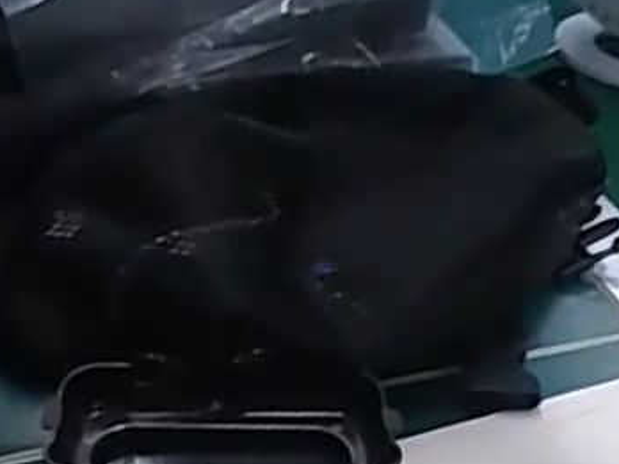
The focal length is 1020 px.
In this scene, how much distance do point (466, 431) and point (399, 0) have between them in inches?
8.16

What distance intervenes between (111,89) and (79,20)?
3.3 cm

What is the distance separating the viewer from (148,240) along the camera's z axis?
36.9 centimetres

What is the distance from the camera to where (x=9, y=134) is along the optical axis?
420 millimetres

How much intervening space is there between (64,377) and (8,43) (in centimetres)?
13.8

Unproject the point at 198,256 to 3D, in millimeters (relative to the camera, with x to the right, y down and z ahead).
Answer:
(-40, 9, 361)

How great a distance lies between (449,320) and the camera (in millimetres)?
366

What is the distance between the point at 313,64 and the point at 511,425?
0.592 feet

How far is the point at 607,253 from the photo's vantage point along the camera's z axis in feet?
1.483

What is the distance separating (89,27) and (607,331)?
243mm

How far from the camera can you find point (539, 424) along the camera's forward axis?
371mm

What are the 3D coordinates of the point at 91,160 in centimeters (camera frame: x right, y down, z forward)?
(-8.5, -2.7, 39.6)

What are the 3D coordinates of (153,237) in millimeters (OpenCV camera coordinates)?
(-56, 2, 364)

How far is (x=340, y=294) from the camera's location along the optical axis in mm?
373

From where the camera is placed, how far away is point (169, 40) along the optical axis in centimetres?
42.4

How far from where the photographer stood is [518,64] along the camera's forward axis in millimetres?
491

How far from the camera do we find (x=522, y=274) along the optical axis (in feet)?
1.318
